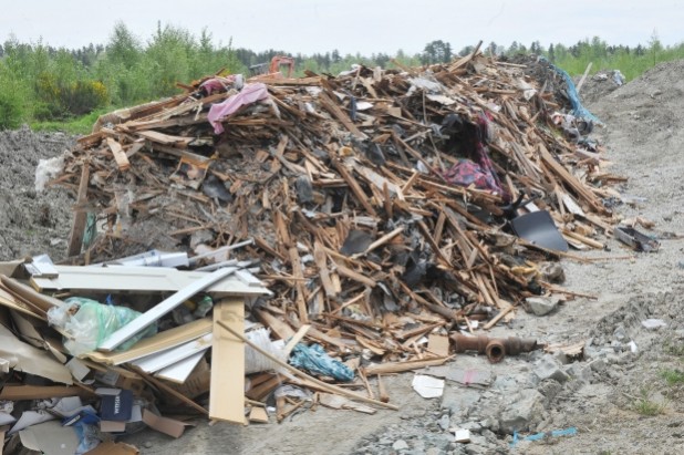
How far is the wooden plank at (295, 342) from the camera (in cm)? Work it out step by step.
Opposite edges: (308, 324), (282, 358)
Actual size: about 36.2 cm
Apparent size = sqrt((308 - 282)^2 + (358 - 324)^2) = 43 px
Focal length: about 730 px
Depth = focal length * actual size / apparent size = 730 * 36.2 / 43 = 614.6 cm
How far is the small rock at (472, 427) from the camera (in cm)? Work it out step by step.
Opposite edges: (458, 427), (482, 427)
Actual size: about 16.4 cm
Apparent size = 482 - 458 = 24 px
Depth = focal length * actual size / apparent size = 730 * 16.4 / 24 = 498.8 cm
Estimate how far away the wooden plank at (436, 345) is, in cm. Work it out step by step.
Opposite edges: (427, 345), (449, 345)
Actual size: about 20.5 cm
Apparent size = 449 - 427 = 22 px
Depth = focal length * actual size / apparent size = 730 * 20.5 / 22 = 680.2 cm
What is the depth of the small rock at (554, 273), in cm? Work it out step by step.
Opposite edges: (540, 272), (565, 272)
Actual size: about 27.6 cm
Apparent size = 565 - 540 = 25 px
Depth = focal length * actual size / apparent size = 730 * 27.6 / 25 = 805.9 cm
